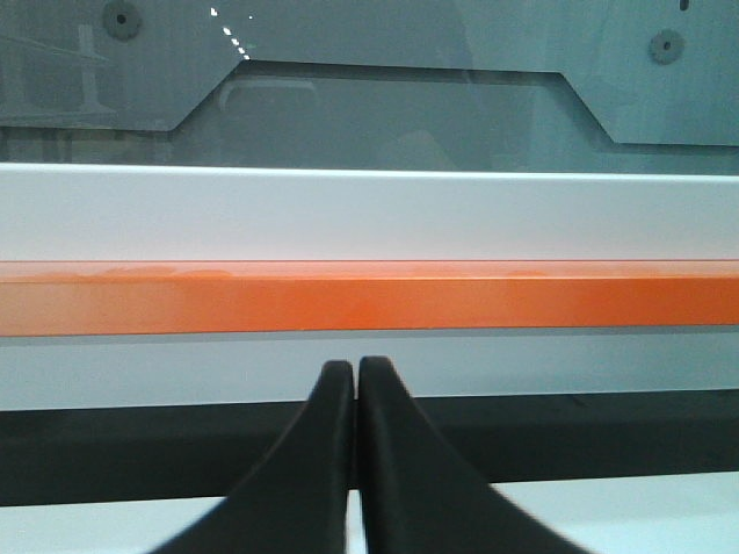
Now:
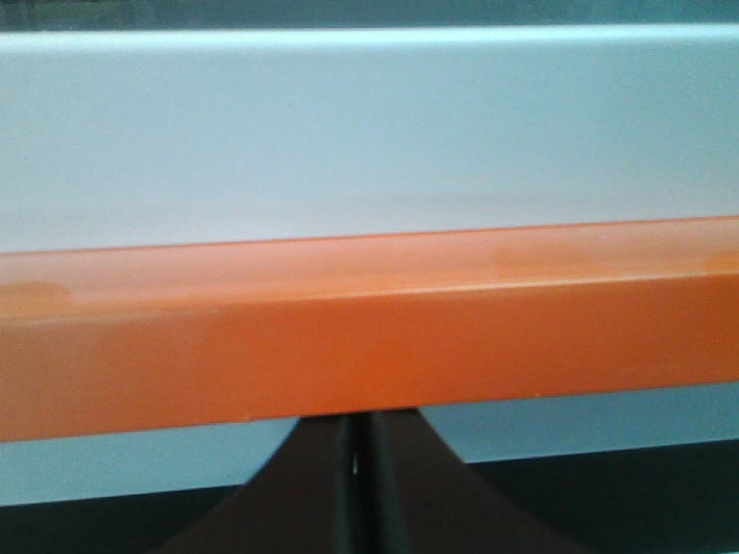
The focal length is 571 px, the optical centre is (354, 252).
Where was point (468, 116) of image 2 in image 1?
[409, 194]
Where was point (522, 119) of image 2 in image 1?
[435, 196]
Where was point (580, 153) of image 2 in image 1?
[464, 214]
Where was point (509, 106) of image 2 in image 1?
[428, 190]
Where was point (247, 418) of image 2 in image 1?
[304, 317]
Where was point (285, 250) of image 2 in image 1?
[320, 253]
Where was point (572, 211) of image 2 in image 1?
[462, 243]
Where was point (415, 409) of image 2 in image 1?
on the gripper
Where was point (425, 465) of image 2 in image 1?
on the gripper
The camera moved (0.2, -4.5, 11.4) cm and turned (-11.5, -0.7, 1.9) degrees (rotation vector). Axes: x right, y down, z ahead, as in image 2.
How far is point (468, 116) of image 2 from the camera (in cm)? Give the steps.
Match in image 1: (409, 194)
Lens distortion: small
Corrected for the turn = (409, 194) rotated by (11.5, 0.7, -1.9) degrees = (415, 72)
Parallax in x = 415 - 468 = -53 px
Pixels from centre = 415 - 354 = 61 px
Depth = (focal length · move right - pixels from centre · move ahead) / parallax = (571 · 0.2 - 61 · 11.4) / (-53) = (114.2 - 695.4) / (-53) = -581.2 / (-53) = 11.0 cm
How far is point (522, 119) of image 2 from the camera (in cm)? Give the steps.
Match in image 1: (435, 196)
Lens distortion: small
Corrected for the turn = (435, 196) rotated by (11.5, 0.7, -1.9) degrees = (442, 73)
Parallax in x = 442 - 522 = -80 px
Pixels from centre = 442 - 354 = 88 px
Depth = (focal length · move right - pixels from centre · move ahead) / parallax = (571 · 0.2 - 88 · 11.4) / (-80) = (114.2 - 1003.2) / (-80) = -889 / (-80) = 11.1 cm
